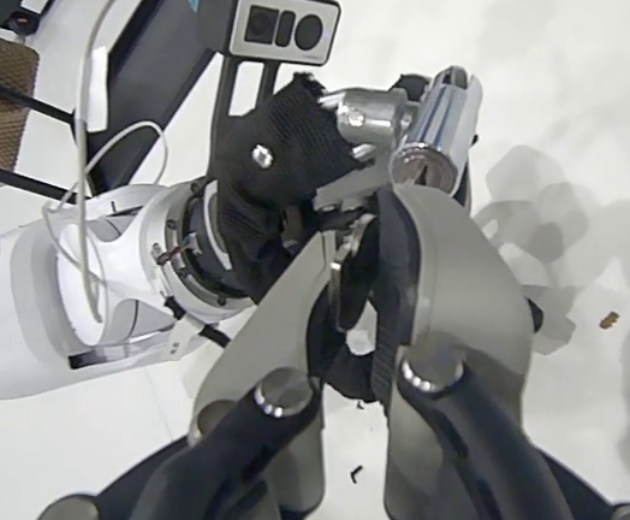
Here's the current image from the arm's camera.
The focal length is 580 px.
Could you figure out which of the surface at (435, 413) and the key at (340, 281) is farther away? The key at (340, 281)
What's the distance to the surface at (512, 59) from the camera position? 365 millimeters
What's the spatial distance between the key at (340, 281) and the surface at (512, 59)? 308 millimeters
